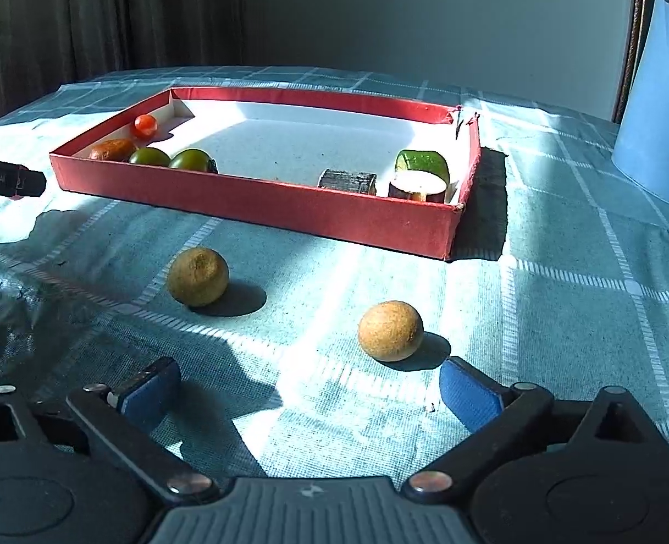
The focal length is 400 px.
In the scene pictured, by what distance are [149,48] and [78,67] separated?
0.226m

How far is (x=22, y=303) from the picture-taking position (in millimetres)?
175

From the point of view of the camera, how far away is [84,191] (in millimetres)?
282

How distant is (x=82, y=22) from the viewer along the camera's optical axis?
760 mm

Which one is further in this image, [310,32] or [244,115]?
[310,32]

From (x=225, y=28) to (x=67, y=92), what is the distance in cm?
83.4

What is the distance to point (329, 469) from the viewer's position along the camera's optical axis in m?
0.130

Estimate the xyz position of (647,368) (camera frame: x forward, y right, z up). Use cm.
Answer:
(16.4, 16.4, -5.1)

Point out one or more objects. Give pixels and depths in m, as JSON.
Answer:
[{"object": "table", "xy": [590, 316], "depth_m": 0.195}]

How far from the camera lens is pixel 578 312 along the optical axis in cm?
19.8

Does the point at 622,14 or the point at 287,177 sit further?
the point at 622,14

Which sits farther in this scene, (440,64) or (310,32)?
(310,32)

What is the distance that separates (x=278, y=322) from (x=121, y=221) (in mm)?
147

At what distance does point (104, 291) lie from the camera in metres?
0.198

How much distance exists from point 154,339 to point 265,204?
0.106 metres

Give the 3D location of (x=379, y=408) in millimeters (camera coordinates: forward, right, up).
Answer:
(151, 17, -52)

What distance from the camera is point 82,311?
17.7 cm

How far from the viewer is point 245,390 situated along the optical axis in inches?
6.06
